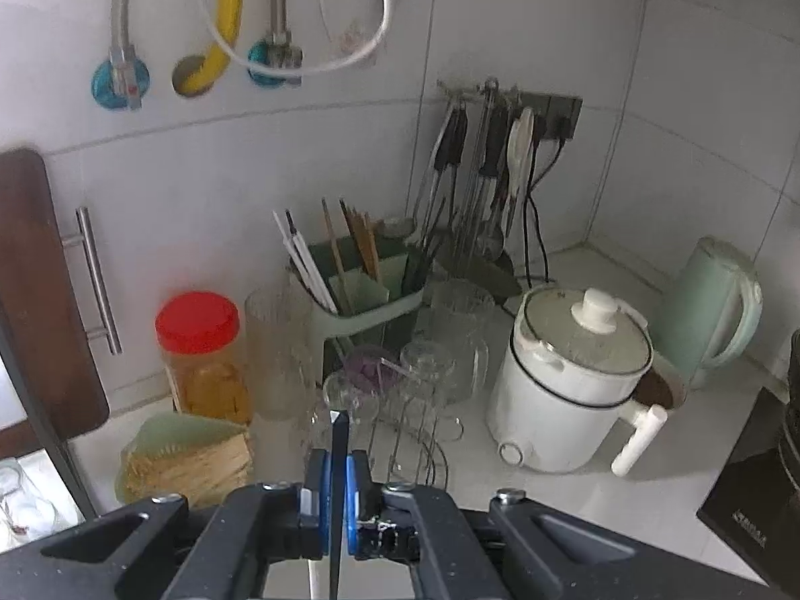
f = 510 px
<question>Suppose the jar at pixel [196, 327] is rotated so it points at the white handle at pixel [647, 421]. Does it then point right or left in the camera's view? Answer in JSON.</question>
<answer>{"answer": "right"}</answer>
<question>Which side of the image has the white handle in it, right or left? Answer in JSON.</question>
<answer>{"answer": "right"}</answer>
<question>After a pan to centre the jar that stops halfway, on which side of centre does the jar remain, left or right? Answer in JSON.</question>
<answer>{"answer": "left"}</answer>
